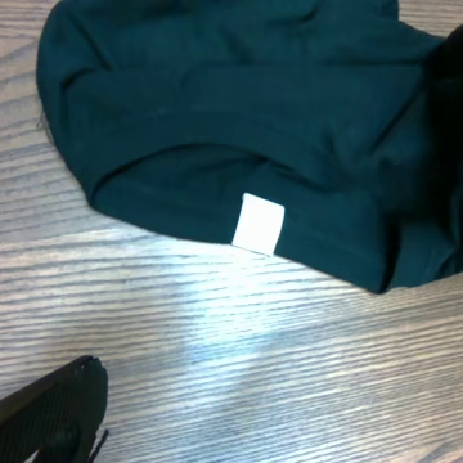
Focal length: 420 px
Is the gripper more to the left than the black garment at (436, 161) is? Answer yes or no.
yes
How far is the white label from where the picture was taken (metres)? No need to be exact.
0.26
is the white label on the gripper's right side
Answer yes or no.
no
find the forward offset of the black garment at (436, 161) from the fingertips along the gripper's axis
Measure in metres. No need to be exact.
0.22
